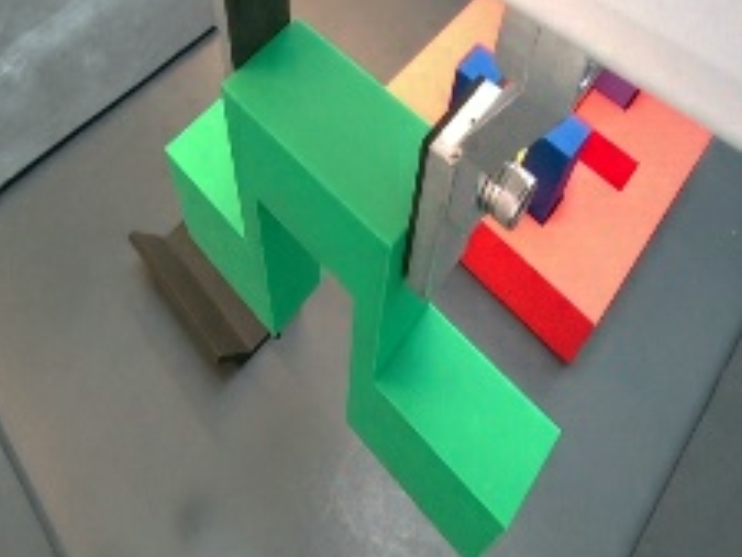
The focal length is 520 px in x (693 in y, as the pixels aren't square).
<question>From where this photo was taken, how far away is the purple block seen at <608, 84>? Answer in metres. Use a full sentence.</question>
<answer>The distance from the camera to the purple block seen at <608, 84> is 0.452 m.</answer>
